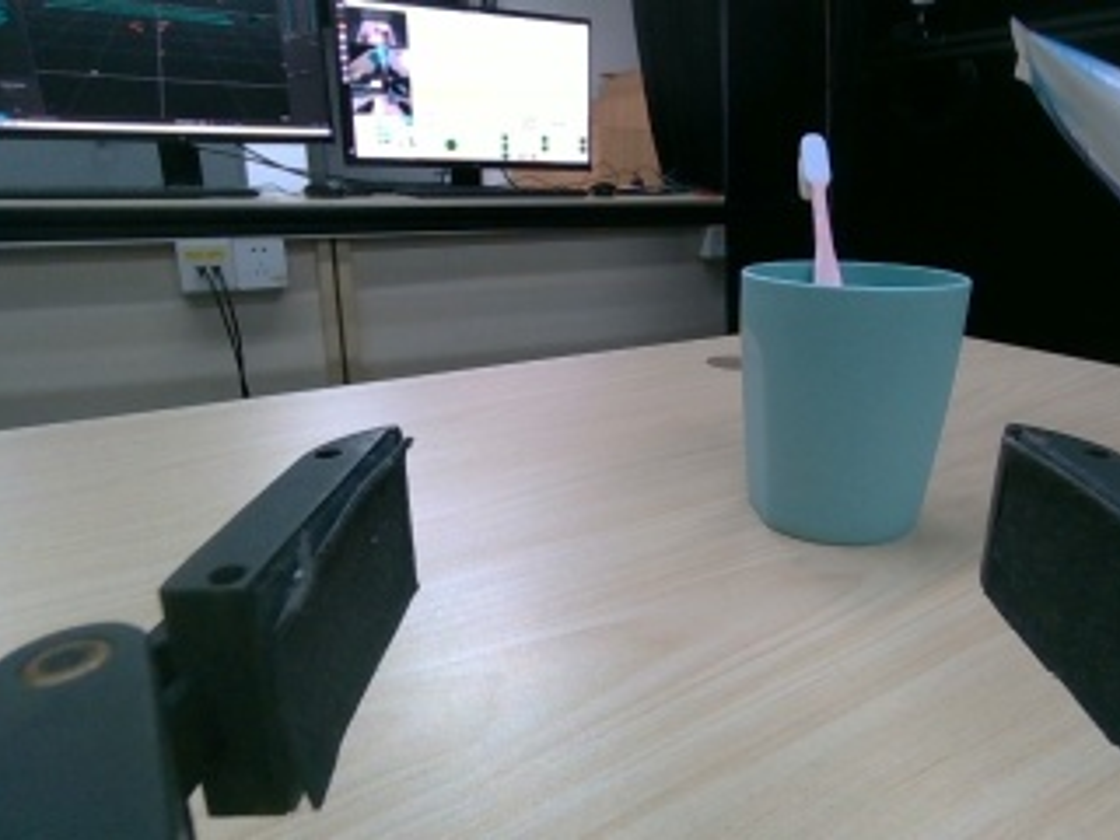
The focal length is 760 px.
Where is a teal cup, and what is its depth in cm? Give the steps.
Pixel: (852, 344)
Edge pixels: (743, 404), (946, 404)
Size in pixels = 946 - 743 = 203 px
Actual size ~ 7.6 cm
Distance from the camera = focal length * actual size / size in pixels = 760 * 7.6 / 203 = 28.5 cm
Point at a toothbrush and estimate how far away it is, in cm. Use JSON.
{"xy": [810, 148], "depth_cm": 35.2}
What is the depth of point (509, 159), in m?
1.83
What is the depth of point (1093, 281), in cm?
123.3
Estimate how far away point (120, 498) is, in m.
0.33
